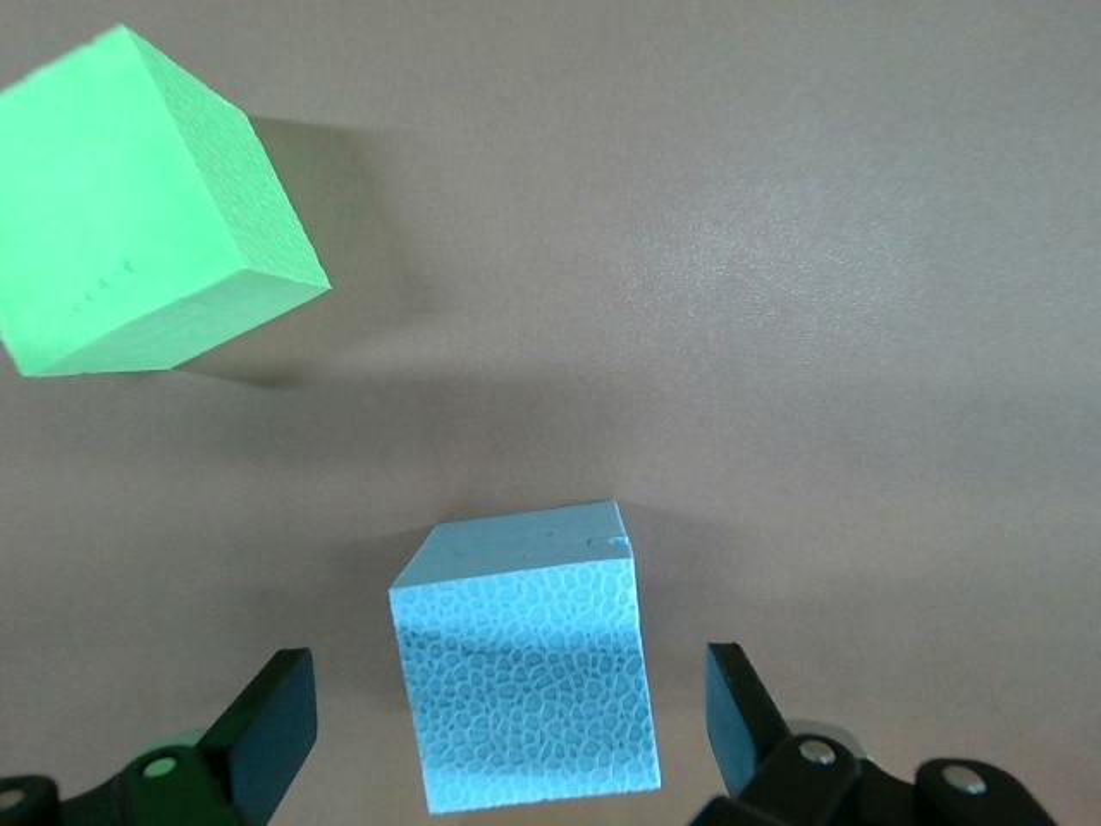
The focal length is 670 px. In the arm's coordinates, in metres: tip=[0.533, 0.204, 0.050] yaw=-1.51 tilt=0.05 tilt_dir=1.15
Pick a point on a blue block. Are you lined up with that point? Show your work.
Blue block: pixel (513, 610)
Where the gripper would land: (510, 658)
Error right in the picture ≈ 0.002 m
Error up in the picture ≈ 0.014 m
Picture right, in the arm's axes = (cos(yaw), sin(yaw)) = (cos(-1.51), sin(-1.51)) = (0.061, -0.998)
Picture up, in the arm's axes = (-sin(yaw), cos(yaw)) = (0.998, 0.061)
Move = error right × picture right + error up × picture up = 0.002 × (0.061, -0.998) + 0.014 × (0.998, 0.061) = (0.014, -0.001) m
Target = tip + move = (0.533, 0.204) + (0.014, -0.001) = (0.547, 0.203) m
Length of the move = √(0.014² + (-0.001)²) = 0.014 m
Lined up (within 0.02 m)? 0.014 < 0.02, so yes
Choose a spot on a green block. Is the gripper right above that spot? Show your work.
Green block: pixel (155, 241)
Where the gripper would land: (510, 658)
Error right in the picture ≈ -0.080 m
Error up in the picture ≈ 0.102 m
Picture right, in the arm's axes = (cos(yaw), sin(yaw)) = (cos(-1.51), sin(-1.51)) = (0.061, -0.998)
Picture up, in the arm's axes = (-sin(yaw), cos(yaw)) = (0.998, 0.061)
Move = error right × picture right + error up × picture up = -0.080 × (0.061, -0.998) + 0.102 × (0.998, 0.061) = (0.097, 0.086) m
Target = tip + move = (0.533, 0.204) + (0.097, 0.086) = (0.630, 0.290) m
Length of the move = √(0.097² + 0.086²) = 0.130 m
Lined up (within 0.02 m)? 0.130 ≥ 0.02, so no
